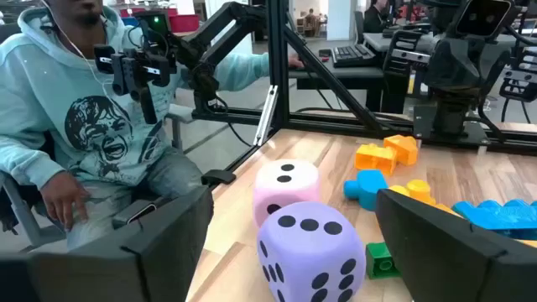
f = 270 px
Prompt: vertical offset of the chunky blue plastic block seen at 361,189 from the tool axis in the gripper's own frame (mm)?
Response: down 127

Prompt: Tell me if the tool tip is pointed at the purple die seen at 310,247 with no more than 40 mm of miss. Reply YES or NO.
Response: NO.

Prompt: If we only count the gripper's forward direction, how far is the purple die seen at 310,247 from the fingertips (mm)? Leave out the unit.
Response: 89

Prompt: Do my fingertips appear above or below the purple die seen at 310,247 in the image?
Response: Above.

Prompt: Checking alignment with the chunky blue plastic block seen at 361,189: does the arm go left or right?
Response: right

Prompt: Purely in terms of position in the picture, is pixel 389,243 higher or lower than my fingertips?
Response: Lower.

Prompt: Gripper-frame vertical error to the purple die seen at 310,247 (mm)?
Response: down 97

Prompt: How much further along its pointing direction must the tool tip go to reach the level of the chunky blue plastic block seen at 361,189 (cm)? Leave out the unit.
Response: 24

